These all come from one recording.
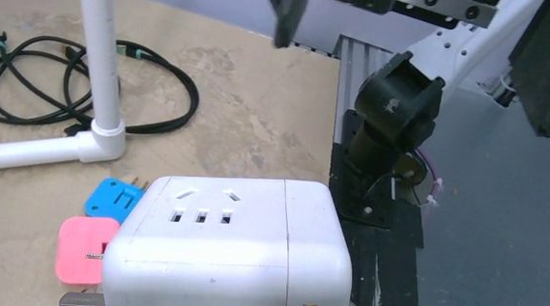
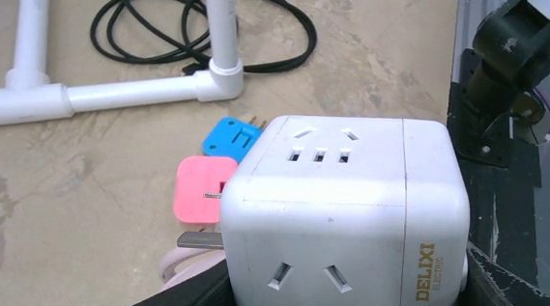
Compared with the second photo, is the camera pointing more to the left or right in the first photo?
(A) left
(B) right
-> (B)
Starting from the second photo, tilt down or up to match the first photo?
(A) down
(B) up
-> (B)
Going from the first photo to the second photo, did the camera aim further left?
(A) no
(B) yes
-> (B)
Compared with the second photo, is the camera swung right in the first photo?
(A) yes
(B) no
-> (A)
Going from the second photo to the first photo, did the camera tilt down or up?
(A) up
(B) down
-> (A)
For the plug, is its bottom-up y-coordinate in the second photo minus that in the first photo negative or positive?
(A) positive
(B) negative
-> (A)
